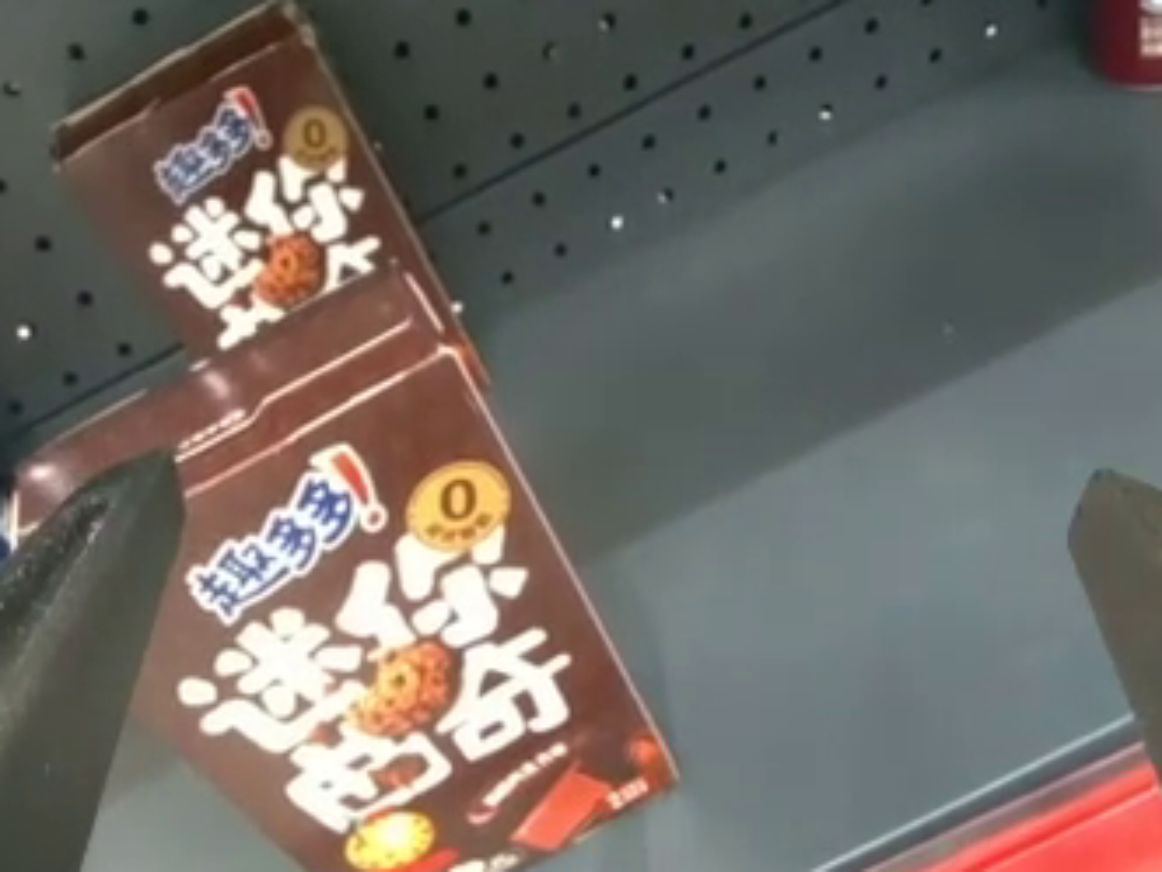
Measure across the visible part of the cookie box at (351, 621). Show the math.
Physical span: about 9.1 cm
Edges: (155, 724), (543, 522)
Span in the image = sqrt((543 - 155)^2 + (724 - 522)^2) = 437 px
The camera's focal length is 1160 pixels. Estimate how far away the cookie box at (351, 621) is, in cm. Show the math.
Depth = focal length * physical span / span in the image = 1160 * 9.1 / 437 = 24.2 cm
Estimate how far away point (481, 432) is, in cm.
22.1
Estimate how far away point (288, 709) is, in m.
0.248
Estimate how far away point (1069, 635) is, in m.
0.304
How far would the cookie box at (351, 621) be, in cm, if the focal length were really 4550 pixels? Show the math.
Depth = focal length * physical span / span in the image = 4550 * 9.1 / 437 = 94.7 cm
